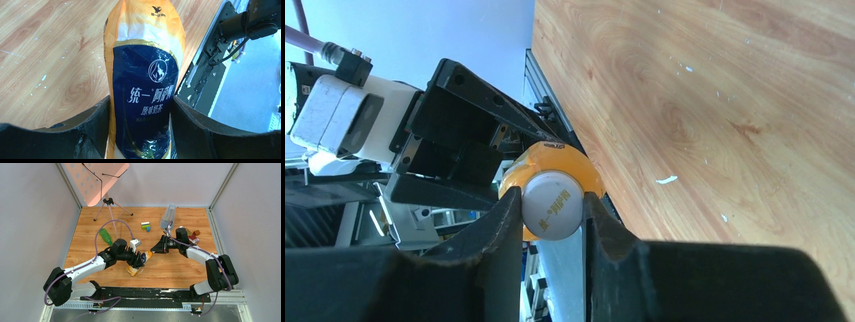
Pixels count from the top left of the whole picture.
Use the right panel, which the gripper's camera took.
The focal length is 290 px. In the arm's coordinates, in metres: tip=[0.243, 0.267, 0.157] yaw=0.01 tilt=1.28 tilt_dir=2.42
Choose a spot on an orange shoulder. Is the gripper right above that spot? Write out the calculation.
Orange shoulder: pixel (584, 167)
Going straight down, the gripper lands at: (751, 169)
Gap right in the picture ≈ -0.005 m
Gap up in the picture ≈ 0.011 m
Picture right, in the arm's axes = (cos(yaw), sin(yaw)) = (cos(0.01), sin(0.01)) = (1.000, 0.010)
Picture up, in the arm's axes = (-sin(yaw), cos(yaw)) = (-0.010, 1.000)
Move = gap right · picture right + gap up · picture up = -0.005 · (1.000, 0.010) + 0.011 · (-0.010, 1.000) = (-0.005, 0.011) m
Target = tip + move = (0.243, 0.267) + (-0.005, 0.011) = (0.238, 0.278) m
Distance to move = √((-0.005)² + 0.011²) = 0.012 m
Lined up (within 0.02 m)? 0.012 < 0.02, so yes
